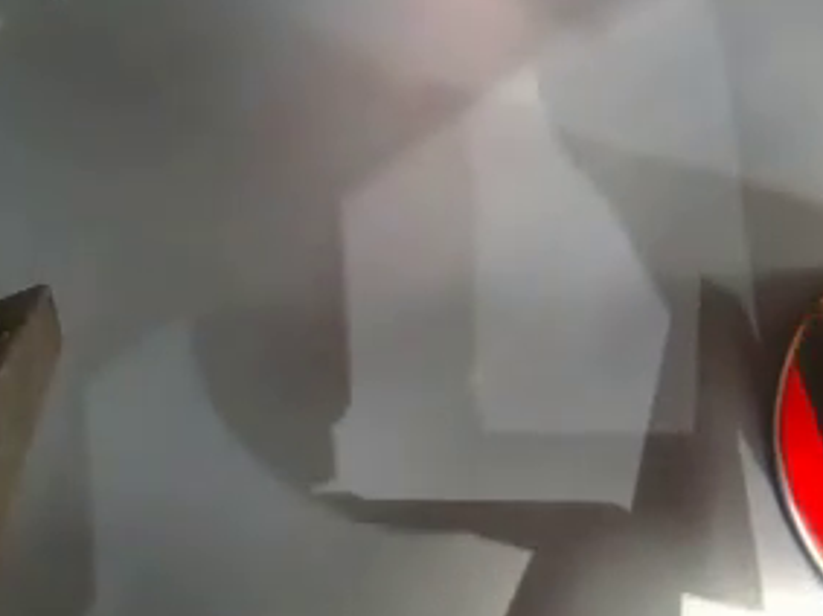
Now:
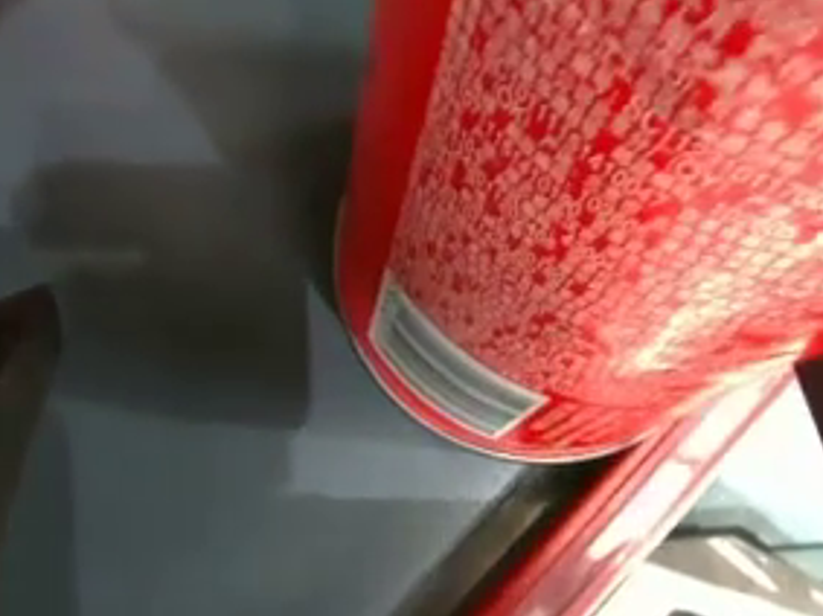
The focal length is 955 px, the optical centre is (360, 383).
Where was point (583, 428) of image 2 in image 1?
out of view
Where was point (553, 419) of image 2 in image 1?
out of view
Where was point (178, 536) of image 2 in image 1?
out of view
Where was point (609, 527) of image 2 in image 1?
out of view
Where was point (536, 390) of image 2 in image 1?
out of view
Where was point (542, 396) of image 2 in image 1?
out of view
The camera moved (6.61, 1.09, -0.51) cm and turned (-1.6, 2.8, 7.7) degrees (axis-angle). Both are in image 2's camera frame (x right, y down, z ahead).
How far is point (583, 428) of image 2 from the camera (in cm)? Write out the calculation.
Same point in image 1: out of view, so can't triangulate
Depth ≈ 13.2 cm
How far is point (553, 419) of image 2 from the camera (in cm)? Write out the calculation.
Same point in image 1: out of view, so can't triangulate
Depth ≈ 12.9 cm
